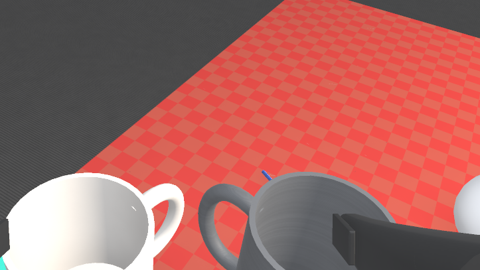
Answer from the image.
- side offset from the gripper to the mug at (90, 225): 58 mm left
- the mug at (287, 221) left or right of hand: right
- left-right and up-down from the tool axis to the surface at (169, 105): 22 mm left / 14 mm up
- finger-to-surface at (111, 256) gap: 177 mm
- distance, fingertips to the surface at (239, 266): 117 mm
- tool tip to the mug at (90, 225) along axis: 138 mm
